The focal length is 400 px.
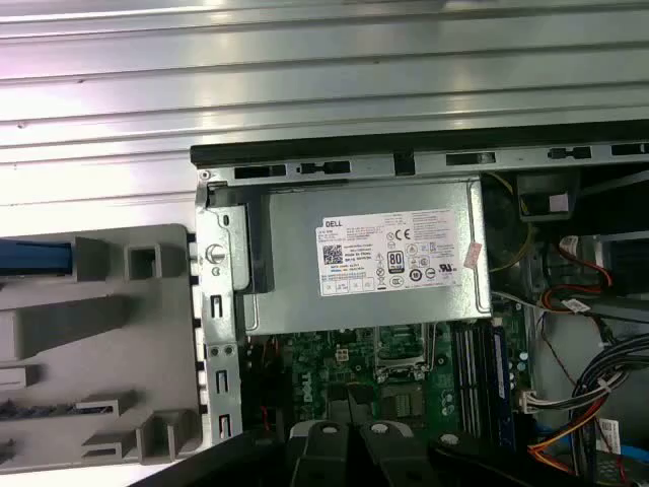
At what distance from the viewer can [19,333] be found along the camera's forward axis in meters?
0.228

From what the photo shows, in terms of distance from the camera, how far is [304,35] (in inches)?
15.15

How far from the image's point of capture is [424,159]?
213 mm

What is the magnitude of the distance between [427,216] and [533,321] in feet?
0.722

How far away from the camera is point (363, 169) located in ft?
0.696

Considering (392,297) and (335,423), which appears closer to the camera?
(335,423)

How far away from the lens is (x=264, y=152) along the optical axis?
0.680 ft

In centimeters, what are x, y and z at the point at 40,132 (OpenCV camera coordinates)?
(-26.8, -11.1, 37.7)

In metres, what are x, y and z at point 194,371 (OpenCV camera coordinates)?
(-0.117, 0.112, 0.365)

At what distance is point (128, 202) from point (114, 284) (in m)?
0.078

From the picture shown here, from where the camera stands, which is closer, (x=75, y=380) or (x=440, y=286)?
(x=440, y=286)

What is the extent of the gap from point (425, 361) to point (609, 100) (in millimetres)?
312

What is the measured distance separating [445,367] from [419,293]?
0.172 meters

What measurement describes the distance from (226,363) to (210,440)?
0.206m

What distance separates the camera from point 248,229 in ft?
0.684

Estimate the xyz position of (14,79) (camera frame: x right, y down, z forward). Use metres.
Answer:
(-0.294, -0.162, 0.379)

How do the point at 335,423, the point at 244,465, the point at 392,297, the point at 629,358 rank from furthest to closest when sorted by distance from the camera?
the point at 629,358, the point at 392,297, the point at 335,423, the point at 244,465

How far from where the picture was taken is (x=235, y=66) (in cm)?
38.3

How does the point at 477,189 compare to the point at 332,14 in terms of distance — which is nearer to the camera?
the point at 477,189

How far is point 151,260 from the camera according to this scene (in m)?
0.355

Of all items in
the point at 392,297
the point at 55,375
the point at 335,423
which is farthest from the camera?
the point at 55,375

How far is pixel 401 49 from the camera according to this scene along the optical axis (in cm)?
38.6

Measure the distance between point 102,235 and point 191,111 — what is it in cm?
14.3
